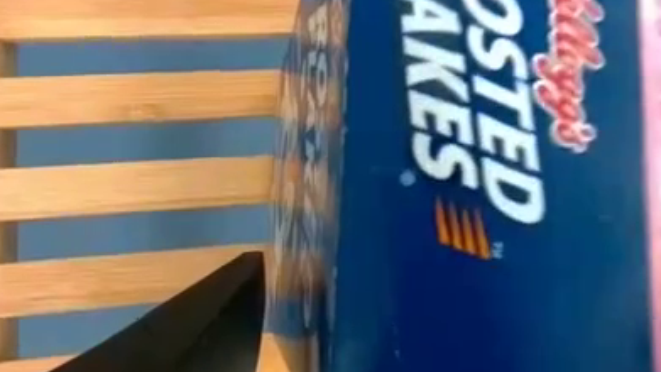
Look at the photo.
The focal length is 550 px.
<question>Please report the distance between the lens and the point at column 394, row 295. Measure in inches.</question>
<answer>2.1 in</answer>
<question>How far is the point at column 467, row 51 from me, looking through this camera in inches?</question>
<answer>2.2 in</answer>
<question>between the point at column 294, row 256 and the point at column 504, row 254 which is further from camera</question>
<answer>the point at column 294, row 256</answer>
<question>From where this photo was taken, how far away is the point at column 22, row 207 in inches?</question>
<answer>6.4 in</answer>
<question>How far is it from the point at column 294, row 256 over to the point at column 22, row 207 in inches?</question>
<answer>4.3 in</answer>
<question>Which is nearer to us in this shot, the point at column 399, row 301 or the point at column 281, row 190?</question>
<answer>the point at column 399, row 301</answer>
